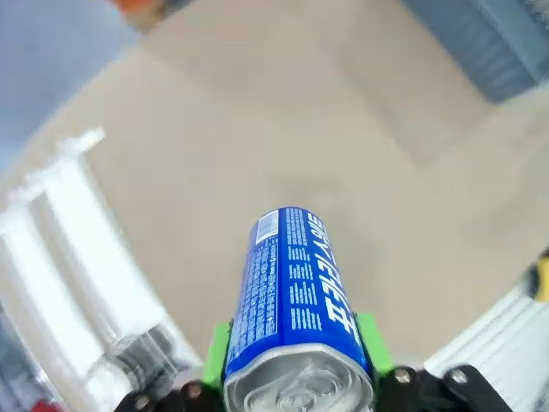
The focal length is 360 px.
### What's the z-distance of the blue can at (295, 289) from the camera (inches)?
5.1 inches

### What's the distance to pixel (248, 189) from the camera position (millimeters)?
439 millimeters

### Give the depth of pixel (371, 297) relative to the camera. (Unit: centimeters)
42.4 centimeters

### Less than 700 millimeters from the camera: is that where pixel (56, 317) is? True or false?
true

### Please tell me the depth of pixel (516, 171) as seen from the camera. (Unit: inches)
16.5 inches

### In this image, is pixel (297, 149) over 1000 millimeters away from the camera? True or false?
false

